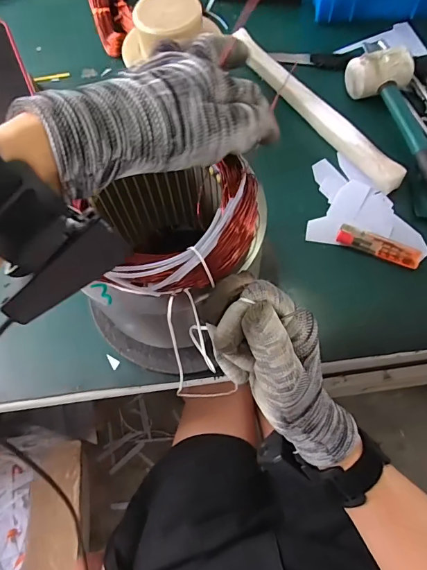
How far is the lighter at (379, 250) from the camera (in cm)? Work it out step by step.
Opposite edges: (338, 232), (420, 262)
True size ~ 9.3 cm
Size in pixels = sqrt((420 - 338)**2 + (262 - 232)**2) = 87 px
Focal length ~ 400 px
Distance from the camera = focal length * true size / size in pixels = 400 * 9.3 / 87 = 42.8 cm
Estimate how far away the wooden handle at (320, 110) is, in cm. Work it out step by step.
Opposite edges: (235, 35), (402, 181)
True size ~ 27.3 cm
Size in pixels = sqrt((402 - 235)**2 + (181 - 35)**2) = 222 px
Distance from the camera = focal length * true size / size in pixels = 400 * 27.3 / 222 = 49.2 cm
